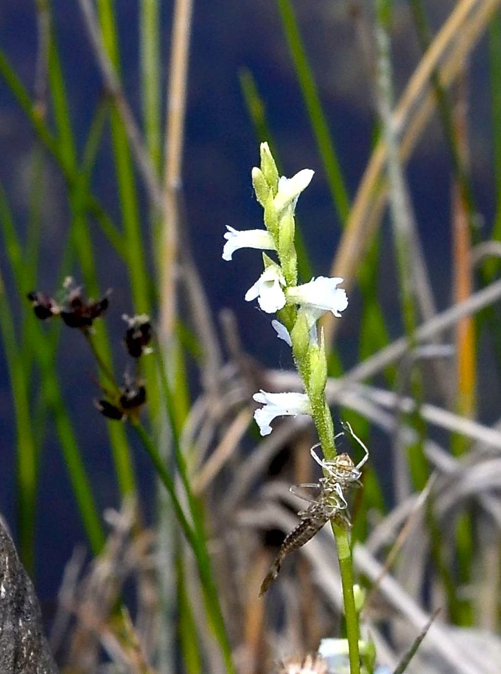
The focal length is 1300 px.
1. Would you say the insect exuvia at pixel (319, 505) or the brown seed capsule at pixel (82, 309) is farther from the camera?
The brown seed capsule.
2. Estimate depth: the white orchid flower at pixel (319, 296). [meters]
About 0.17 meters.
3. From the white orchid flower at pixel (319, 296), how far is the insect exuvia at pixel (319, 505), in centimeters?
About 3 centimeters.
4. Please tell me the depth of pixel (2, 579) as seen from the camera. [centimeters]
About 19 centimeters.
